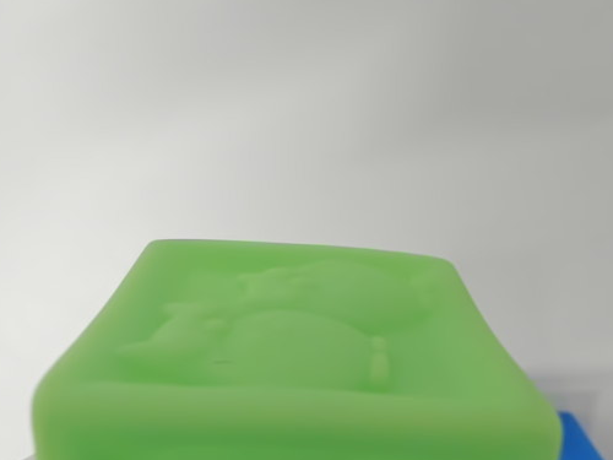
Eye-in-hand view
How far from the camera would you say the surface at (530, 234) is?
roughly 232 mm

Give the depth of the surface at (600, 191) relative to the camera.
roughly 228 mm

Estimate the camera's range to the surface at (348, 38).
roughly 214 mm

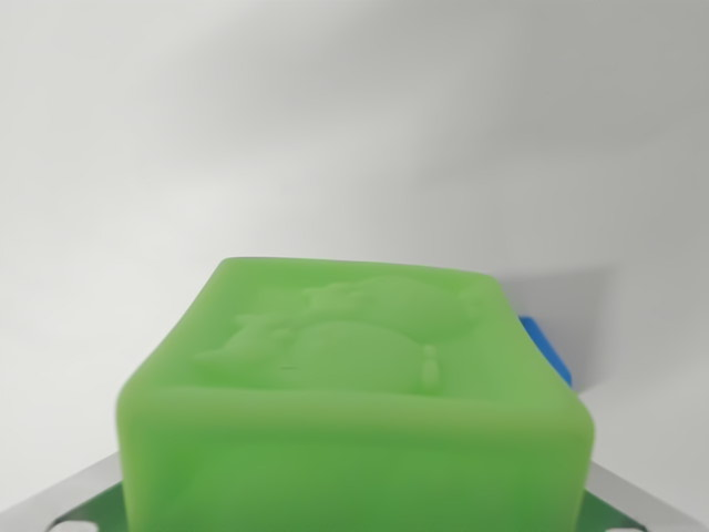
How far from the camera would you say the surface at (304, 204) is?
roughly 232 mm

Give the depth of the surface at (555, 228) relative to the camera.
roughly 235 mm

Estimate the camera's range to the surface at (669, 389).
roughly 257 mm

